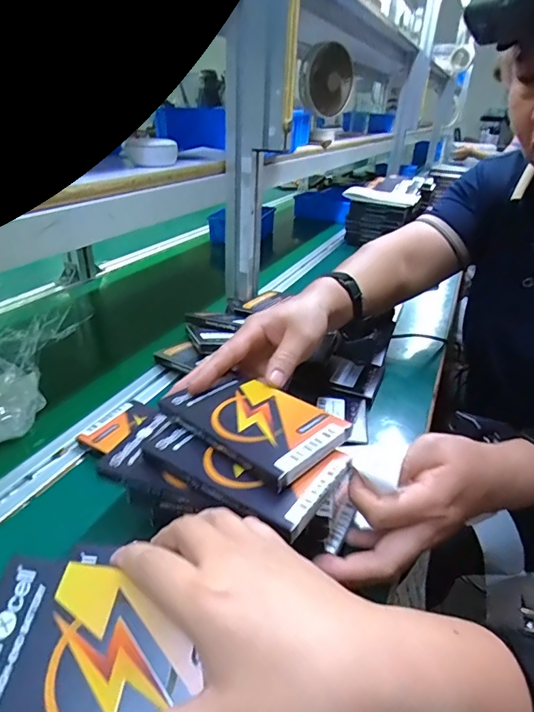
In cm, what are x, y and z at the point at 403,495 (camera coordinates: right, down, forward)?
(9.3, 9.5, 30.1)

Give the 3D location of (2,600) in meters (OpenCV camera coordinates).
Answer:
(-0.136, 0.125, 0.227)

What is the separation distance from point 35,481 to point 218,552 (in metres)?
0.27

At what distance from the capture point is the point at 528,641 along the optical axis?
20.9cm

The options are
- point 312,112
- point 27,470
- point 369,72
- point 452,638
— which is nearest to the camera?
point 452,638

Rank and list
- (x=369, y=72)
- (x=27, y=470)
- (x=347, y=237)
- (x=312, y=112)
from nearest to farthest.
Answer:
(x=27, y=470), (x=312, y=112), (x=347, y=237), (x=369, y=72)

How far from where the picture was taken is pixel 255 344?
1.274ft

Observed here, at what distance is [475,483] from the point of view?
31.8cm

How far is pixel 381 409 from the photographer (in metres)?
0.52

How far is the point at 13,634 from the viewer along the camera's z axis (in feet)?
0.71

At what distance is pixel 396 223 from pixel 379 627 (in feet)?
3.37

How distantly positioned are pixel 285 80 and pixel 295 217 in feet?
2.89

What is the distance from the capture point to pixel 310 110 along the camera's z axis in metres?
1.00

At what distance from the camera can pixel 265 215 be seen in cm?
120.6

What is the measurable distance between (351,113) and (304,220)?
0.42 meters

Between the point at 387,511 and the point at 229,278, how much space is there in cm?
47.7

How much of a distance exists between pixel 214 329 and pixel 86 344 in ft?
1.41

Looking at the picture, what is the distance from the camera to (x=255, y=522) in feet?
0.85

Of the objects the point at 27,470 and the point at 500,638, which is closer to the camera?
the point at 500,638

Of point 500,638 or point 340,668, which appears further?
point 500,638

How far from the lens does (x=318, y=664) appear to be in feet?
0.56

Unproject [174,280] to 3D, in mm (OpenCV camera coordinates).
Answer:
(-205, -168, 977)

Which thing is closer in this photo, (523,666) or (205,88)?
(523,666)
